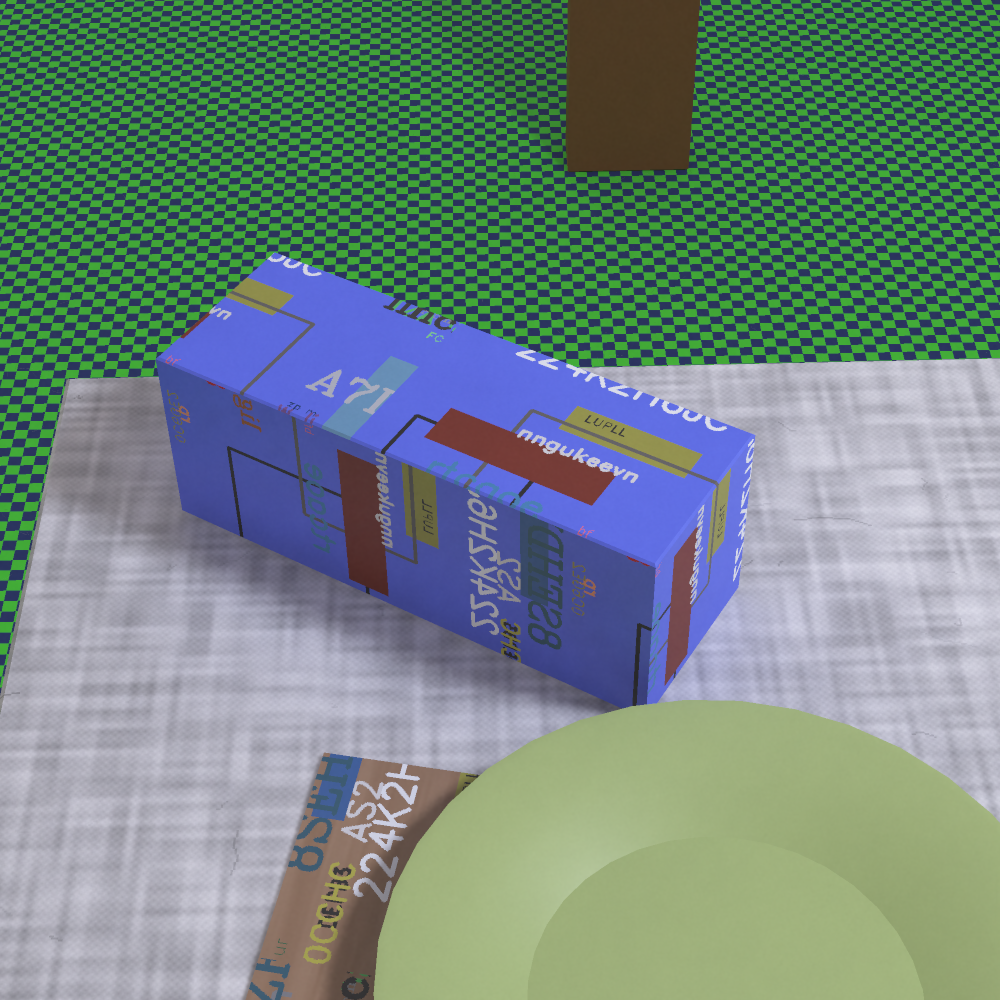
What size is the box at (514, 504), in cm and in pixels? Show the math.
Actual span ~ 20.8 cm
Edges: (157, 369), (736, 589)
Apparent span = sqrt((736 - 157)**2 + (589 - 369)**2) = 619 px
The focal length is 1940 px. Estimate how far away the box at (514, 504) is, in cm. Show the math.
Depth = focal length * actual span / apparent span = 1940 * 20.8 / 619 = 65.2 cm
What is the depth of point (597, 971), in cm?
55.2
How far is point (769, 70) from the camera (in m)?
2.587
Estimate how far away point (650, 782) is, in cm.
59.1
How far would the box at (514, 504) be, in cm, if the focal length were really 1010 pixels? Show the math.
Depth = focal length * actual span / apparent span = 1010 * 20.8 / 619 = 33.9 cm
